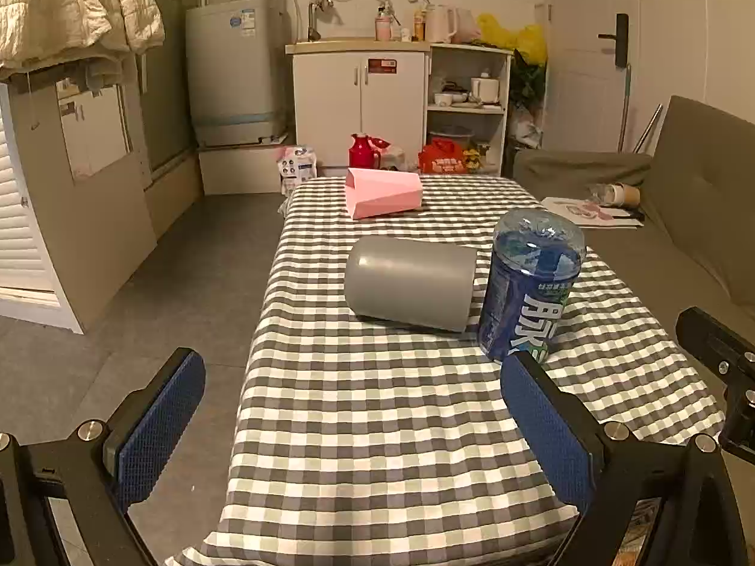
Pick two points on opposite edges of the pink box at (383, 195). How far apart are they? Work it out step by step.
True span ≈ 5.7 cm
Edges: (383, 170), (383, 214)
Span in pixels = 214 - 170 = 44 px
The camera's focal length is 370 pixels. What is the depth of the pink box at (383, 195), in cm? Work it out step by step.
Distance = focal length × true span / span in pixels = 370 × 5.7 / 44 = 47.9 cm
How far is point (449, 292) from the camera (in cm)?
26.8
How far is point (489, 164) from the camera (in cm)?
210.0
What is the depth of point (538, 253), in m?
0.224
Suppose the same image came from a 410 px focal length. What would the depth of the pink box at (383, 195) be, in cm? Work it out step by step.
Distance = focal length × true span / span in pixels = 410 × 5.7 / 44 = 53.1 cm
